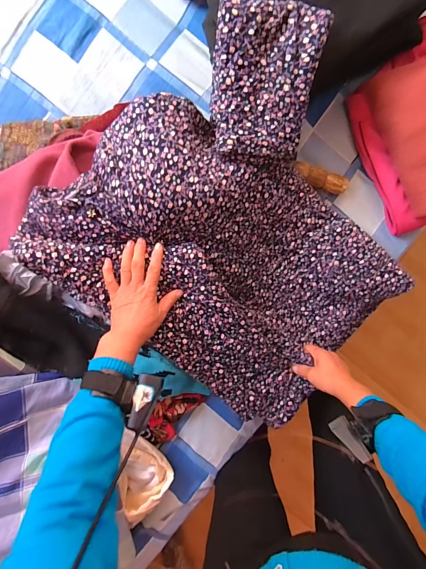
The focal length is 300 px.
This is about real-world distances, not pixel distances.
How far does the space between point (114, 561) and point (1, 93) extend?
2.573 feet

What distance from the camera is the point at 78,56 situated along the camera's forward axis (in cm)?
57.8

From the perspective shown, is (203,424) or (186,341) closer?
(186,341)

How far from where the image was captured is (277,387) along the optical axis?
58.9 centimetres

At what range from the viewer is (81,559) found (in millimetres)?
268

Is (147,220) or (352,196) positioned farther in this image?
(352,196)

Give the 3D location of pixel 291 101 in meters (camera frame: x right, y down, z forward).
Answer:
(0.119, -0.278, 0.439)

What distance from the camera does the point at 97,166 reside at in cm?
45.1

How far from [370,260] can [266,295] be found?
0.209m

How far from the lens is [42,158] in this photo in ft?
1.620

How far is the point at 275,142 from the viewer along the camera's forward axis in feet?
1.499

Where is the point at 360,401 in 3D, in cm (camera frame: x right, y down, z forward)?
(22.5, 17.7, 45.6)

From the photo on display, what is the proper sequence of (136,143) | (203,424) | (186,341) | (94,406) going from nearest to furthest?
(94,406) < (136,143) < (186,341) < (203,424)

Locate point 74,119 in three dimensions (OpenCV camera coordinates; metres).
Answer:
(-0.271, -0.324, 0.572)

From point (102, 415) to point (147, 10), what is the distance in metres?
0.740

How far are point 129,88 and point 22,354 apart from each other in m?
0.545

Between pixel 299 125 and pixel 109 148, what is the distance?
0.980 feet

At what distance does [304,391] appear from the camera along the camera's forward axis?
0.602m

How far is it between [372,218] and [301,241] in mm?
178

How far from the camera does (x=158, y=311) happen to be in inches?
18.53

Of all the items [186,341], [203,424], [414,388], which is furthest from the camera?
[414,388]

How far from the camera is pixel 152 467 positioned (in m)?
0.628

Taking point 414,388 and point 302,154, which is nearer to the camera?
point 302,154
